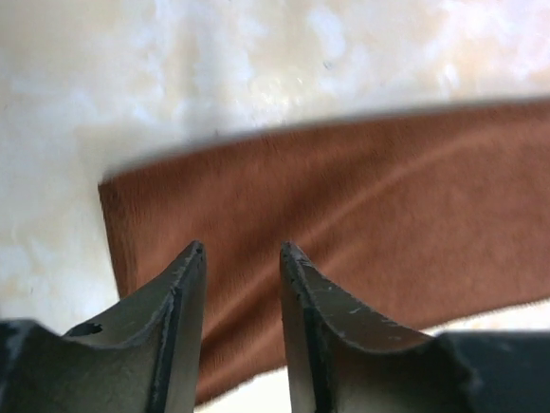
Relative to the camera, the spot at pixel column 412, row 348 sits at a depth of 4 cm.
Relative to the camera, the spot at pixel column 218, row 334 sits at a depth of 22 cm.
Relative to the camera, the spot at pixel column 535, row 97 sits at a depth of 26 cm.
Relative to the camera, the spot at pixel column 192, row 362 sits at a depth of 10 cm.
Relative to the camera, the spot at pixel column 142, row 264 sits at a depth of 19 cm.
